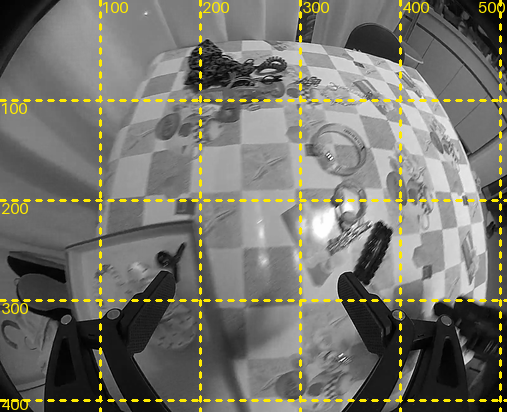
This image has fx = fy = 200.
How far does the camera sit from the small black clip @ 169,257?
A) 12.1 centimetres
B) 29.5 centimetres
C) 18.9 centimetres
C) 18.9 centimetres
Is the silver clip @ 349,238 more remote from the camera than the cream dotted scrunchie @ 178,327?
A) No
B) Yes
B) Yes
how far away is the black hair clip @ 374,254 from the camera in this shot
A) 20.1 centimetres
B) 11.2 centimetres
A) 20.1 centimetres
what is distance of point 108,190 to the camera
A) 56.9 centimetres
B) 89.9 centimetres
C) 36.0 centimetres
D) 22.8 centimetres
D) 22.8 centimetres
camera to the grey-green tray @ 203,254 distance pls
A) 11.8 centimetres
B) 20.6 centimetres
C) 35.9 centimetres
B) 20.6 centimetres
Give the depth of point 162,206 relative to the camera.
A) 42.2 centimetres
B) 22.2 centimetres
B) 22.2 centimetres
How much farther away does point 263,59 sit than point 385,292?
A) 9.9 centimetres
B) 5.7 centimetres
A) 9.9 centimetres
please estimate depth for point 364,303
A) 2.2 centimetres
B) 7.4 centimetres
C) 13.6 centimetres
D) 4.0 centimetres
B) 7.4 centimetres
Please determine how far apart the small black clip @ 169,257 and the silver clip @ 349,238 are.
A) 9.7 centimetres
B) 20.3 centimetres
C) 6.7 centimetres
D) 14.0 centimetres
B) 20.3 centimetres
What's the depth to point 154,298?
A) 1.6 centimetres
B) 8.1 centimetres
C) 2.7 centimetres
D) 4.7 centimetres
B) 8.1 centimetres
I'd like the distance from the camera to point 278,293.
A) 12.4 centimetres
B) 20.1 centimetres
B) 20.1 centimetres
